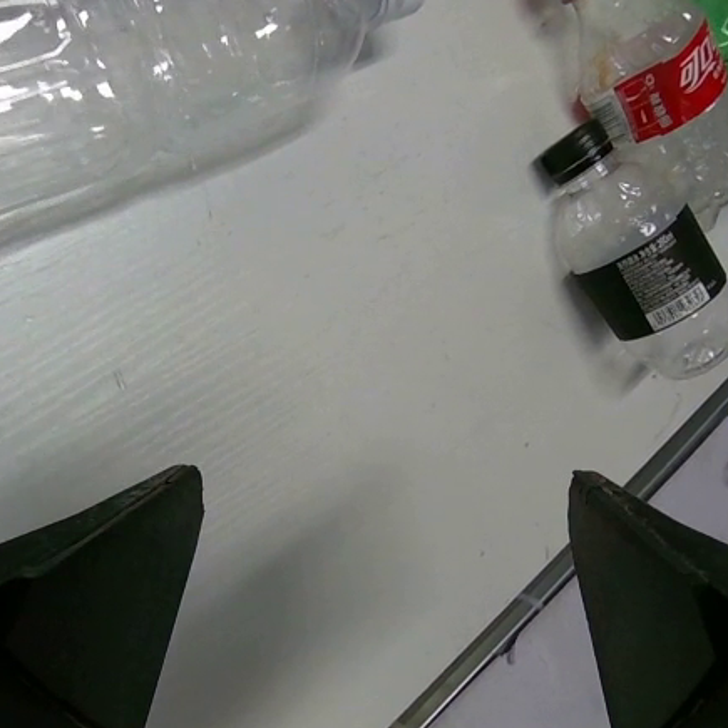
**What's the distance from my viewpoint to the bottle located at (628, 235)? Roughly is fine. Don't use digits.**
thirty-one centimetres

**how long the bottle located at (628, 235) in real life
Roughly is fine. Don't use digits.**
fourteen centimetres

